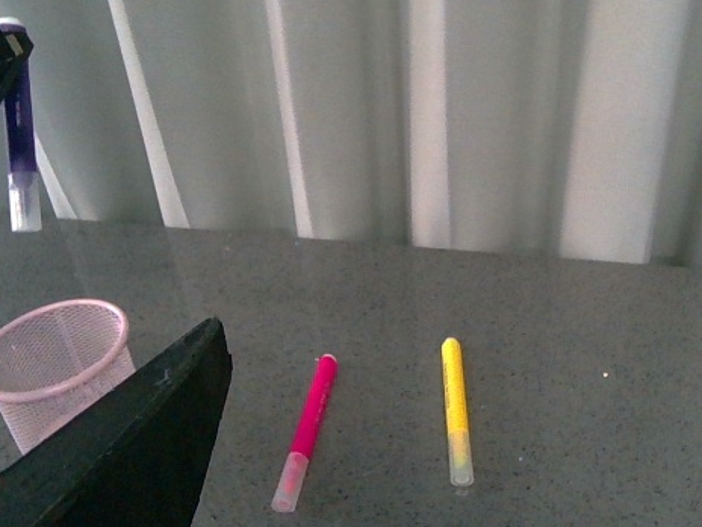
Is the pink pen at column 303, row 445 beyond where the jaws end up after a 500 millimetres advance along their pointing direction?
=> No.
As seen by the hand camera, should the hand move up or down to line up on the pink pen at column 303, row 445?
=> Down.
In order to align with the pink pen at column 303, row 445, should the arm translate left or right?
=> Left.
